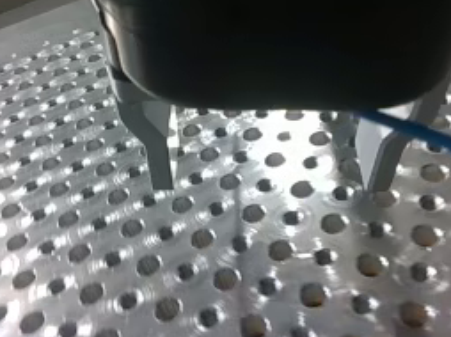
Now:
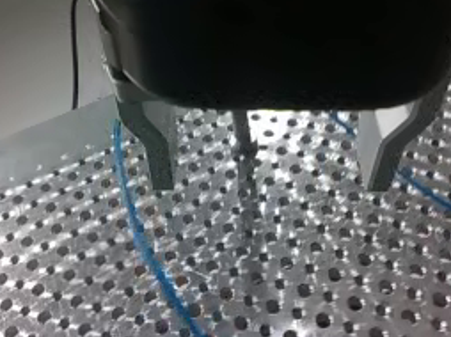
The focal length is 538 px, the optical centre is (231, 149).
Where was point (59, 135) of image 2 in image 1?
[72, 17]
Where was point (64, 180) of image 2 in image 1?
[77, 48]
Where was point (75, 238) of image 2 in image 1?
[90, 93]
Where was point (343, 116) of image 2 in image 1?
out of view
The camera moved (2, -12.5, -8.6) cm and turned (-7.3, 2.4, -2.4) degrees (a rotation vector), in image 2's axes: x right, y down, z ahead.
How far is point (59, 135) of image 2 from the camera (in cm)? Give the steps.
Match in image 1: (72, 17)
Lens distortion: small
With the camera's turn undone = (72, 17) rotated by (7.3, -2.4, 2.4) degrees = (47, -68)
Disparity in y = -68 − 135 = -203 px
Pixels from centre = -68 − 149 = -217 px
Depth = (focal length × move down − pixels from centre × move ahead) / disparity = (538 × (-12.5) − (-217) × (-8.6)) / (-203) = (-6725 − 1866.2) / (-203) = -8591.2 / (-203) = 42.3 cm
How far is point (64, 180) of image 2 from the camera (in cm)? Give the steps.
Match in image 1: (77, 48)
Lens distortion: small
With the camera's turn undone = (77, 48) rotated by (7.3, -2.4, 2.4) degrees = (53, -34)
Disparity in y = -34 − 180 = -214 px
Pixels from centre = -34 − 149 = -183 px
Depth = (focal length × move down − pixels from centre × move ahead) / disparity = (538 × (-12.5) − (-183) × (-8.6)) / (-214) = (-6725 − 1573.8) / (-214) = -8298.8 / (-214) = 38.8 cm
